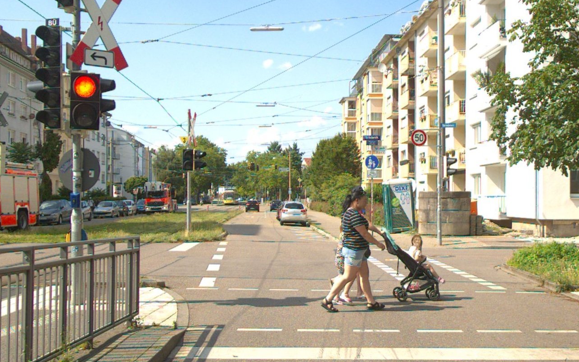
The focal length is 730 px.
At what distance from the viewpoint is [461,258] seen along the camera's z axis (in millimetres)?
19618

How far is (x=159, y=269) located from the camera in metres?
15.7

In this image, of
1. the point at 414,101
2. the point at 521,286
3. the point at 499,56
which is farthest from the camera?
the point at 414,101

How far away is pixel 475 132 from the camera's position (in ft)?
138

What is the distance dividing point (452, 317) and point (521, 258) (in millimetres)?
7343

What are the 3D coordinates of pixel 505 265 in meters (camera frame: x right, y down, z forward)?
(4.95, 1.84, 16.35)

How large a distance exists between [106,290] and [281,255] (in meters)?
13.3

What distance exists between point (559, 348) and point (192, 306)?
501 cm

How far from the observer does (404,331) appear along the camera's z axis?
822cm

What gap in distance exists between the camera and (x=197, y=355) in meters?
7.09

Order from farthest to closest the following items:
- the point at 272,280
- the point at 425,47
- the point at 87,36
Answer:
the point at 425,47, the point at 272,280, the point at 87,36

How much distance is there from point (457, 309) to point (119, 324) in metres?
4.59

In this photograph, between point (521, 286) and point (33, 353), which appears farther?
point (521, 286)

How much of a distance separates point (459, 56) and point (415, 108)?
11.9 metres

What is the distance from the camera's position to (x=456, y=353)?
6999 mm

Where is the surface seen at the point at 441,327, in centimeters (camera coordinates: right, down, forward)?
(180, 165, 850)

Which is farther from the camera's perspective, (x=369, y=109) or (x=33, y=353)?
(x=369, y=109)

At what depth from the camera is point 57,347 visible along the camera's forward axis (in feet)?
19.3

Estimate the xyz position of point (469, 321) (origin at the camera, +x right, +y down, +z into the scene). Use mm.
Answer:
(2242, 1665, 8896)

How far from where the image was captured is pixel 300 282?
13.5 m

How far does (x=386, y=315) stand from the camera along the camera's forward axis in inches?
367

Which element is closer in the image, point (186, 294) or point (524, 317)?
point (524, 317)

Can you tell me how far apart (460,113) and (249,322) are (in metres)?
36.1
